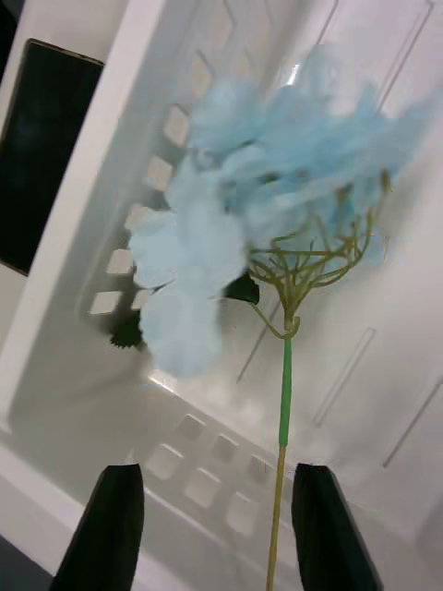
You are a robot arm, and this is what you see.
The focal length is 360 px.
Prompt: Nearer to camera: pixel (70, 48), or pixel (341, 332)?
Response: pixel (341, 332)

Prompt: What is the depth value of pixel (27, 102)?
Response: 27.4 cm

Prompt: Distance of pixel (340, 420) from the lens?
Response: 23.3 cm

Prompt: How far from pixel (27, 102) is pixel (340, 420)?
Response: 32.3 cm

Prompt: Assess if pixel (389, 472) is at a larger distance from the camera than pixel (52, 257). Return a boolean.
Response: true

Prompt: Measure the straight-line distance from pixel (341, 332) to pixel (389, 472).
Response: 9.3 cm

